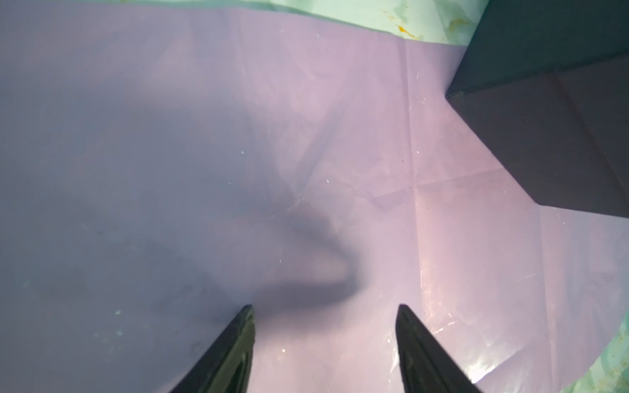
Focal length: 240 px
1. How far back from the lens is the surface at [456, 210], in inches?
5.6 in.
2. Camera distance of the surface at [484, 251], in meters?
0.158 m.
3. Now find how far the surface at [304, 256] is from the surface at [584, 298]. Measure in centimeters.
30.5 cm.
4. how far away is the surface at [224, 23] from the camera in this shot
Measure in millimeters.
85 mm.
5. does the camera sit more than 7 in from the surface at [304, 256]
No.
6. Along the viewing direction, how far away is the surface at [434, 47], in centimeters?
12.3 cm.
